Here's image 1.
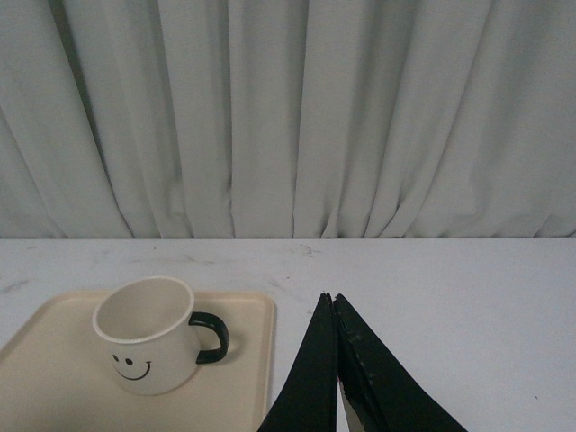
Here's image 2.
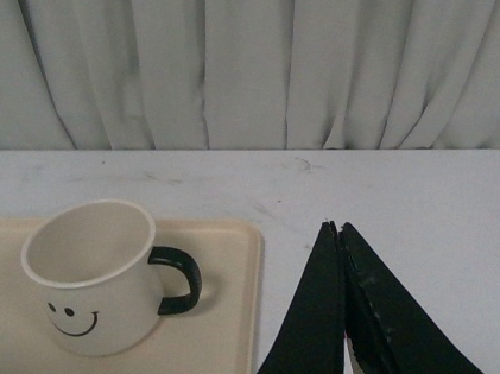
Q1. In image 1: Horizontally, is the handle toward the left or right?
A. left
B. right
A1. A

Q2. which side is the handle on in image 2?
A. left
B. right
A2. A

